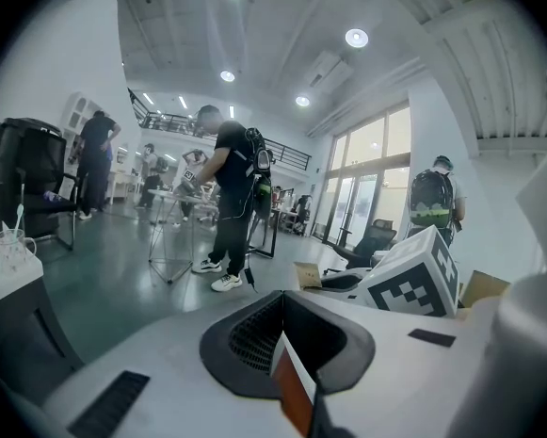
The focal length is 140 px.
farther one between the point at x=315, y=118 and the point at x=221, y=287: point at x=315, y=118
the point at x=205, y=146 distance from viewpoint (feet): 16.1
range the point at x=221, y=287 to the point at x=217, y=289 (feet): 0.1
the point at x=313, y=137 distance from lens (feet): 20.0
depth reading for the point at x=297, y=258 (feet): 7.9
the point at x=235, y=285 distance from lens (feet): 3.8
